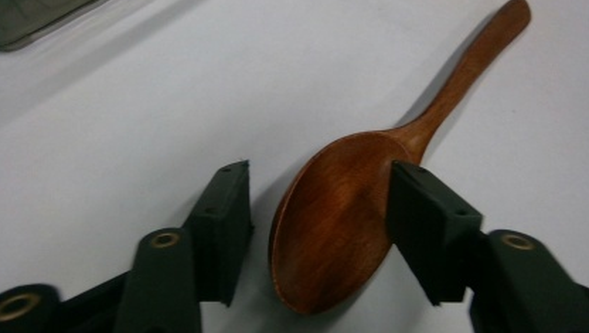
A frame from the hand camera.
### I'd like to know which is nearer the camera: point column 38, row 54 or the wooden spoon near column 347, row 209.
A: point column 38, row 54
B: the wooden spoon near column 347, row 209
B

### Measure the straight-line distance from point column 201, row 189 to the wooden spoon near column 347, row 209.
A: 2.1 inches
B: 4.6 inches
A

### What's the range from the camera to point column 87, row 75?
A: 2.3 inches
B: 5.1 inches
B

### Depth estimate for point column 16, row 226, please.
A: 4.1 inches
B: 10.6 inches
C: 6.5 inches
A

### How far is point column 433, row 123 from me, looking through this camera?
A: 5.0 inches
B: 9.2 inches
A

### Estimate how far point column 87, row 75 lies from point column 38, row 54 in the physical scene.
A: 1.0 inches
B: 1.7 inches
A

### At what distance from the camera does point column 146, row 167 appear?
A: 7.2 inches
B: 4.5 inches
B

